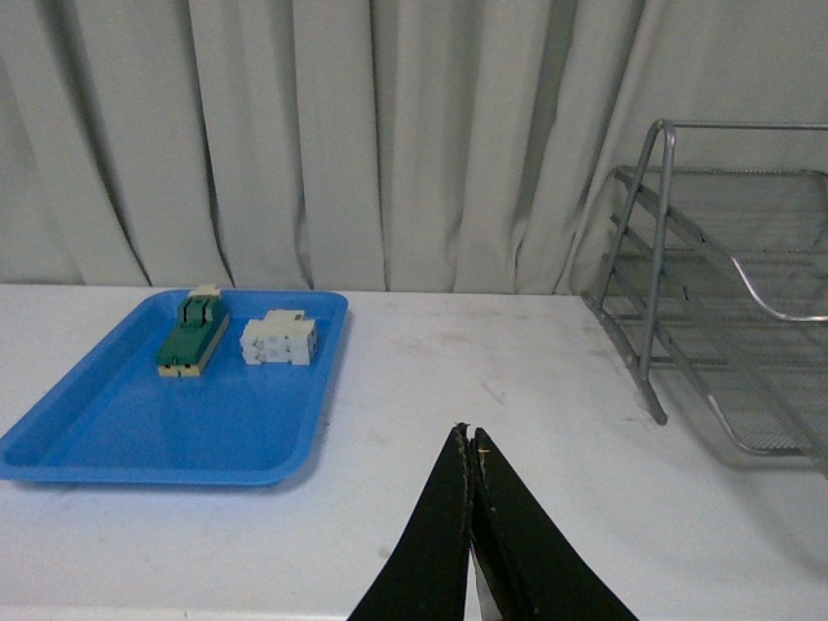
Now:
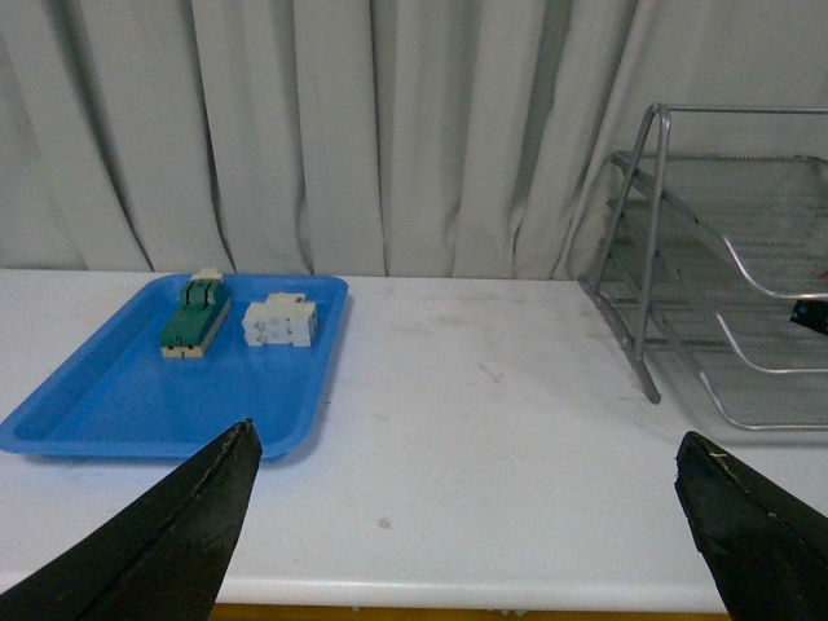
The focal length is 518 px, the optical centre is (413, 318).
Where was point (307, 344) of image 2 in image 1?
[306, 363]
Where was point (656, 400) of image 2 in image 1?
[663, 421]
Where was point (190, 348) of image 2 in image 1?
[187, 367]
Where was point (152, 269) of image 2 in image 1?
[149, 284]
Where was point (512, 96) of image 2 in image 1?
[515, 111]
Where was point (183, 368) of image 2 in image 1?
[179, 388]
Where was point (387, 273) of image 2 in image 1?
[388, 288]
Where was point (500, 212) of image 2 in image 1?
[502, 227]
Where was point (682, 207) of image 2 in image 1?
[688, 225]
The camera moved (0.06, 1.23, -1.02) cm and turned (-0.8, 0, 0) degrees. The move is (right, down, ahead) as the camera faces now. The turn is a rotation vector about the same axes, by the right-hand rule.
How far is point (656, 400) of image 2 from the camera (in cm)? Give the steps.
Same point in image 1: (663, 421)
Lens distortion: small
Without the rotation = (663, 421) rotated by (0.8, 0, 0) degrees = (662, 414)
Disparity in y = 414 - 400 = 14 px
Pixels from centre = 414 - 318 = 96 px
Depth = (focal length * move down - pixels from centre * move ahead) / disparity = (518 * 1.23 - 96 * (-1.02)) / 14 = (637.14 - (-97.92)) / 14 = 735.06 / 14 = 52.5 cm
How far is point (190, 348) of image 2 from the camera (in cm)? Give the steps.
Same point in image 1: (187, 367)
Lens distortion: small
Without the rotation = (187, 367) rotated by (0.8, 0, 0) degrees = (187, 360)
Disparity in y = 360 - 348 = 12 px
Pixels from centre = 360 - 318 = 42 px
Depth = (focal length * move down - pixels from centre * move ahead) / disparity = (518 * 1.23 - 42 * (-1.02)) / 12 = (637.14 - (-42.84)) / 12 = 679.98 / 12 = 56.7 cm
